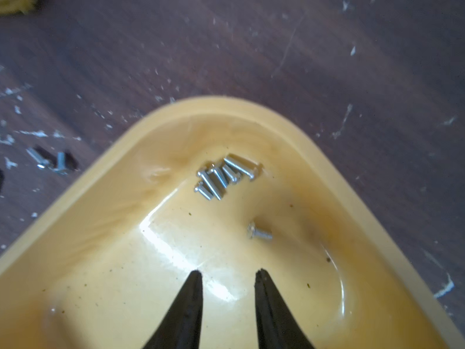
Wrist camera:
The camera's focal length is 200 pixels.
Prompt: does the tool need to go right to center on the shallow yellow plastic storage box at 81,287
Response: No

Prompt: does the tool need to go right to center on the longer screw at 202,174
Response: No

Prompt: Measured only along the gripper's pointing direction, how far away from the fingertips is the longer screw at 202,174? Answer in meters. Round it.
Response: ~0.06 m

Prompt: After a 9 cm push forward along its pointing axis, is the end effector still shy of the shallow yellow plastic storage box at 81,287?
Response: No

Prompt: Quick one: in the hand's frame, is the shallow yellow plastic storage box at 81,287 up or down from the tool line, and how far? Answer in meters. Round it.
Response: 0.06 m down

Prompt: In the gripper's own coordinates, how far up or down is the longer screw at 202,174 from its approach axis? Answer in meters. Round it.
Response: 0.03 m up

